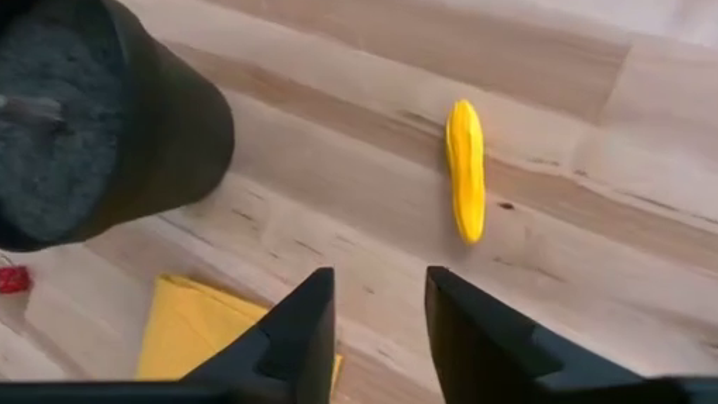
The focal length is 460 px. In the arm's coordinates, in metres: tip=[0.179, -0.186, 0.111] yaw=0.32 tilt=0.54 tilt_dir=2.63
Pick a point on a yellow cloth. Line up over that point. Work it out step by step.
Yellow cloth: pixel (200, 317)
Going straight down, the gripper lands at: (460, 254)
Offset right in the image ≈ -0.143 m
Offset up in the image ≈ -0.039 m
Image right, in the arm's axes = (cos(yaw), sin(yaw)) = (cos(0.32), sin(0.32)) = (0.949, 0.315)
Image up, in the arm's axes = (-sin(yaw), cos(yaw)) = (-0.315, 0.949)
Move = offset right · image right + offset up · image up = -0.143 · (0.949, 0.315) + (-0.039) · (-0.315, 0.949) = (-0.123, -0.082) m
Goal = tip + move = (0.179, -0.186) + (-0.123, -0.082) = (0.056, -0.268) m
Length of the move = √((-0.123)² + (-0.082)²) = 0.148 m
Already lined up (within 0.02 m)? 0.148 ≥ 0.02, so no
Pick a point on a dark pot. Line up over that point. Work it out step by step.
Dark pot: pixel (175, 149)
Going straight down, the gripper lands at: (460, 254)
Offset right in the image ≈ -0.118 m
Offset up in the image ≈ 0.048 m
Image right, in the arm's axes = (cos(yaw), sin(yaw)) = (cos(0.32), sin(0.32)) = (0.949, 0.315)
Image up, in the arm's axes = (-sin(yaw), cos(yaw)) = (-0.315, 0.949)
Move = offset right · image right + offset up · image up = -0.118 · (0.949, 0.315) + 0.048 · (-0.315, 0.949) = (-0.127, 0.008) m
Goal = tip + move = (0.179, -0.186) + (-0.127, 0.008) = (0.052, -0.178) m
Length of the move = √((-0.127)² + 0.008²) = 0.127 m
Already lined up (within 0.02 m)? 0.127 ≥ 0.02, so no
